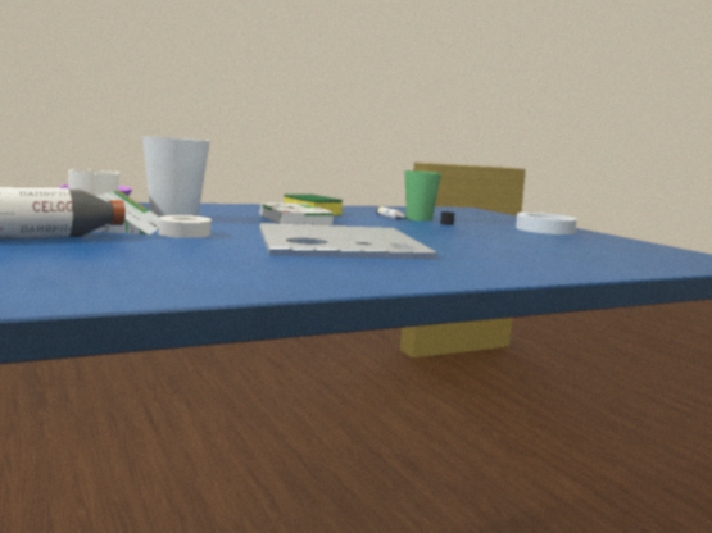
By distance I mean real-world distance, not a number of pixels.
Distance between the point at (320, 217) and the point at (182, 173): 8.0 inches
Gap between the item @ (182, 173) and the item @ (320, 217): 4.1 inches
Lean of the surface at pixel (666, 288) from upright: 0°
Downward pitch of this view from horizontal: 11°
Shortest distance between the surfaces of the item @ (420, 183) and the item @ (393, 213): 0.6 inches
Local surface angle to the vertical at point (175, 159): 7°
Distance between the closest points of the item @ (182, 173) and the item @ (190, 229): 3.2 inches
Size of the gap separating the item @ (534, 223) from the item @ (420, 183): 5.6 inches
